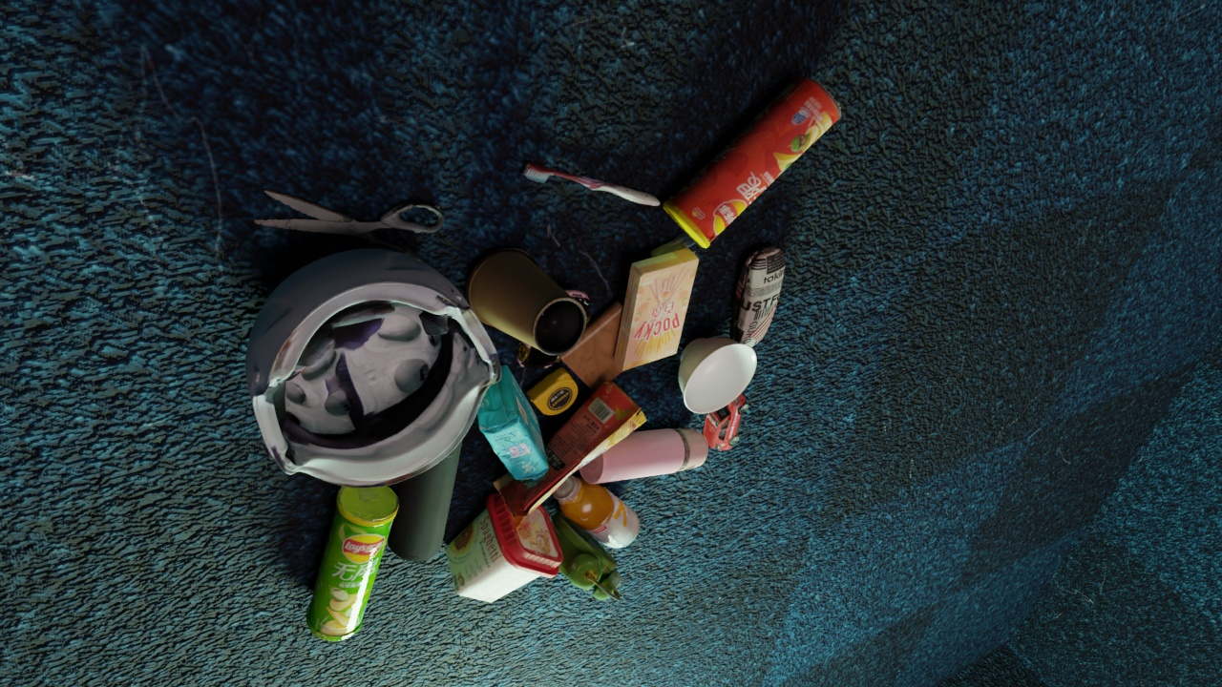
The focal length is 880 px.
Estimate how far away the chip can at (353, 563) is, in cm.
106.3
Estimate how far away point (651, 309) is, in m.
1.056
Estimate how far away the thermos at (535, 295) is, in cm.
91.3
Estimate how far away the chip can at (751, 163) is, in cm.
99.9
